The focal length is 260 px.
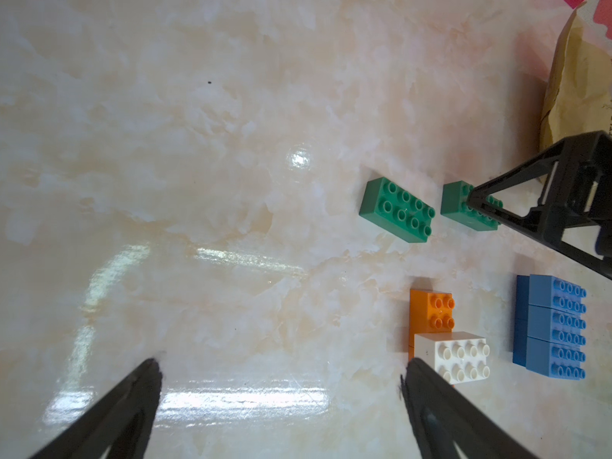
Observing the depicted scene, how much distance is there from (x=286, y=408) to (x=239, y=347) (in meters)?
0.057

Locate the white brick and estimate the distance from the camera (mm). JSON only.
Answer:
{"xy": [455, 357], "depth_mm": 217}

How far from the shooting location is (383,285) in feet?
0.779

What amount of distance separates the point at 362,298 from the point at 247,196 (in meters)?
0.127

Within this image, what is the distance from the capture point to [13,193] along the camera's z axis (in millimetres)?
123

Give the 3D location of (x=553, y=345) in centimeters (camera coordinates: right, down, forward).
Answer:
(25.2, 11.1, 28.8)

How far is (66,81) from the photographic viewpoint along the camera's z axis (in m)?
0.137

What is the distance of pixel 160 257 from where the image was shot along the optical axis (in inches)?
6.09

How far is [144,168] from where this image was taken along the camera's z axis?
153mm

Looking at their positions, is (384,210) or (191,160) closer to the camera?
(191,160)

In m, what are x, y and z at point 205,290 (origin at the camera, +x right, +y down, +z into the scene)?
(-0.067, 0.038, 0.167)

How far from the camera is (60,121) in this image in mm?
134

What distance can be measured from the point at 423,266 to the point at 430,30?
24.1 cm

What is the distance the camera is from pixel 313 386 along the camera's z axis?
0.200 meters

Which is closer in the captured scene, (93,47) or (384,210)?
(93,47)

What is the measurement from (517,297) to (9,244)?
461 millimetres

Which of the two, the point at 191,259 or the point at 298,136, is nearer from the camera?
the point at 191,259

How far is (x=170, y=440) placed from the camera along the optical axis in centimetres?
15.3
